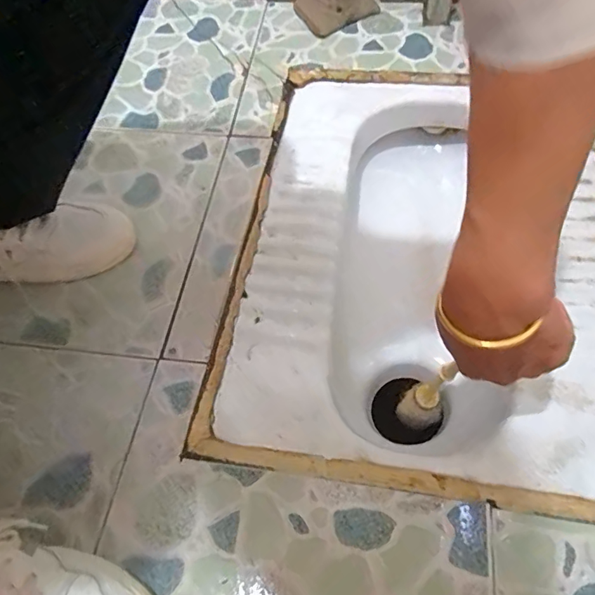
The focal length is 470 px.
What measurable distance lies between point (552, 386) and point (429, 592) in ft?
0.67

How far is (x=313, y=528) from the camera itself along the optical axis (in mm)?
356

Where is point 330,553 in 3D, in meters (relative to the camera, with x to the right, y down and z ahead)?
(0.025, 0.194, 0.347)

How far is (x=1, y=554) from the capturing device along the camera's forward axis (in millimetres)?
306

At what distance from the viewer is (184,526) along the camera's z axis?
0.37 metres

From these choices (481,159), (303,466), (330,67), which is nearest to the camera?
(481,159)

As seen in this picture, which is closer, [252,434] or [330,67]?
[252,434]

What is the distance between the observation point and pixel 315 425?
0.41 m

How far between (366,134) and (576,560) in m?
0.51

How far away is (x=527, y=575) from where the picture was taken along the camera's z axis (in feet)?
1.05

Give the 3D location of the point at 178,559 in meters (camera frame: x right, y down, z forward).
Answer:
(-0.090, 0.201, 0.355)

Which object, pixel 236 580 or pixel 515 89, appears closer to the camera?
pixel 515 89

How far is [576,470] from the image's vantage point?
364 millimetres

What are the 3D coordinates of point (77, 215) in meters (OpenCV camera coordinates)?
(-0.223, -0.083, 0.493)

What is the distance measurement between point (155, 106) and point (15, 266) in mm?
291

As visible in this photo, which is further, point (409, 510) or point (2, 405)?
point (2, 405)

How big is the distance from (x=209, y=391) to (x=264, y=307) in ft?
0.34

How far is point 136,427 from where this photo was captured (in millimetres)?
416

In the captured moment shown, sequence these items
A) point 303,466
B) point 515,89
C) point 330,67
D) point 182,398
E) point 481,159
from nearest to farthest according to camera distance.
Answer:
point 515,89 < point 481,159 < point 303,466 < point 182,398 < point 330,67

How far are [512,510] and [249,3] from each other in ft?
2.47

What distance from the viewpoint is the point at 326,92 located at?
638mm

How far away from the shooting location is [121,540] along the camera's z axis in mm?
365

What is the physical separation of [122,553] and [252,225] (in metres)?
0.33
